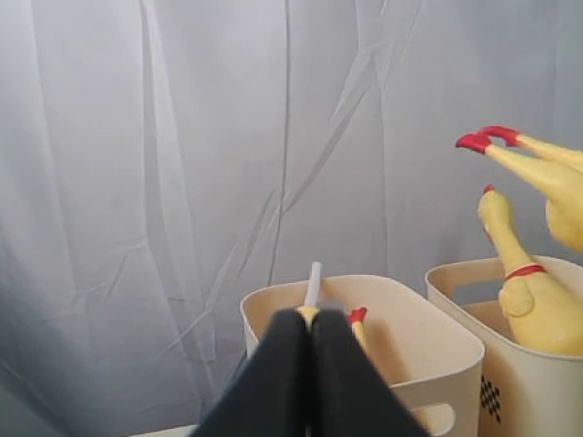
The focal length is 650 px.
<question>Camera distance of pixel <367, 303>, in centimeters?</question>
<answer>Around 72.5 centimeters</answer>
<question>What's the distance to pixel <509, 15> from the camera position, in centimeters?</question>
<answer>Around 81.4 centimeters</answer>
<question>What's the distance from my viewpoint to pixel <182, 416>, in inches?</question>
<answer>Around 35.3 inches</answer>
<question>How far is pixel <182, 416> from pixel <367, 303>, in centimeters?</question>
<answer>Around 33.2 centimeters</answer>
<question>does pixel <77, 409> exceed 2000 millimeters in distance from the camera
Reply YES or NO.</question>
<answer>NO</answer>
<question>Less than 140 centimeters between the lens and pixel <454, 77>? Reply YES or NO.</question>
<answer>YES</answer>
